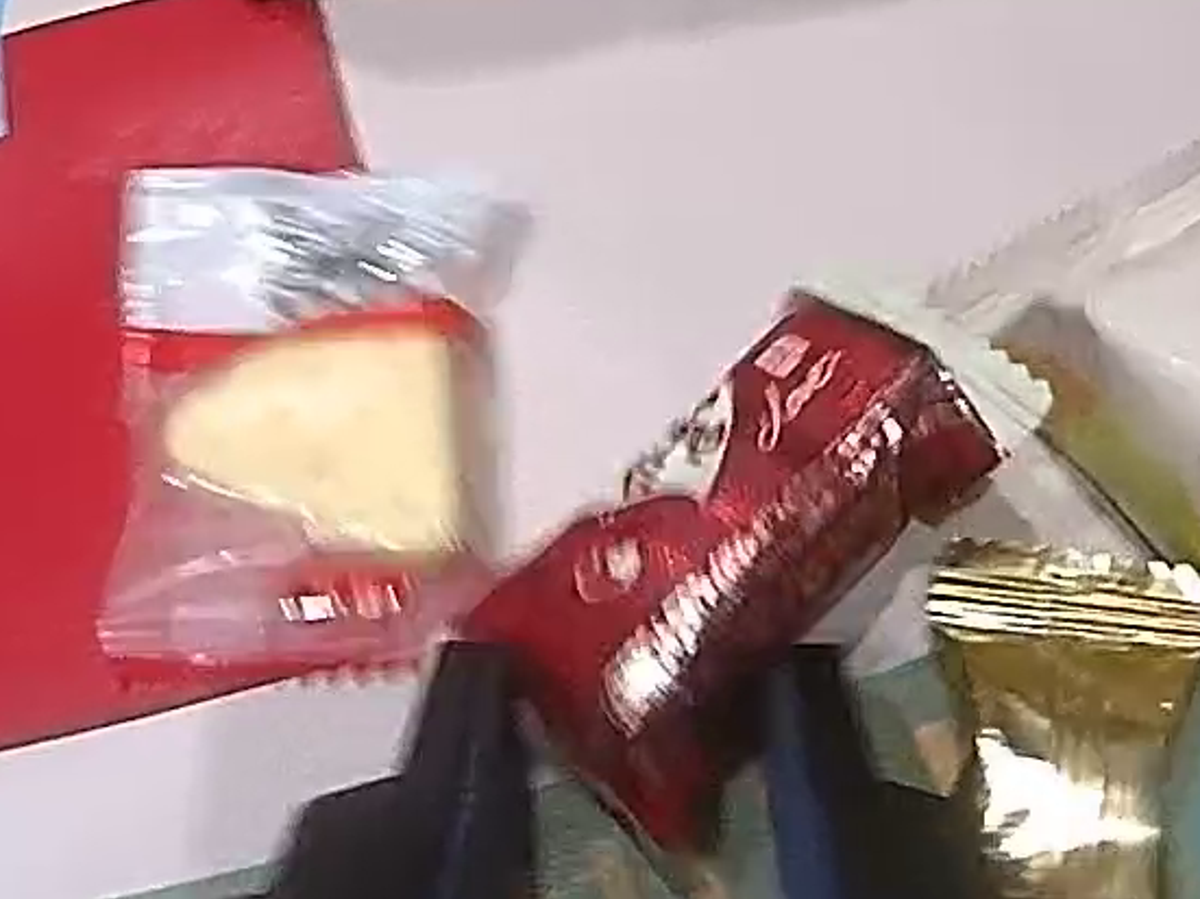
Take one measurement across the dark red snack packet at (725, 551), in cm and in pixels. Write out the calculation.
Actual span ≈ 5.0 cm
Opposite edges: (562, 752), (904, 332)
Span in pixels = √((904 − 562)² + (752 − 332)²) = 542 px
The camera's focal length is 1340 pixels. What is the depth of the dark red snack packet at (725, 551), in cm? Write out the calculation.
Depth = focal length × actual span ÷ span in pixels = 1340 × 5.0 ÷ 542 = 12.4 cm
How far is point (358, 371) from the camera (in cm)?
14.0
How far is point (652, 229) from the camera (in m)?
0.163
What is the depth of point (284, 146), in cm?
16.8
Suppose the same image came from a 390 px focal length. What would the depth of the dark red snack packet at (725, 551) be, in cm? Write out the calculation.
Depth = focal length × actual span ÷ span in pixels = 390 × 5.0 ÷ 542 = 3.6 cm
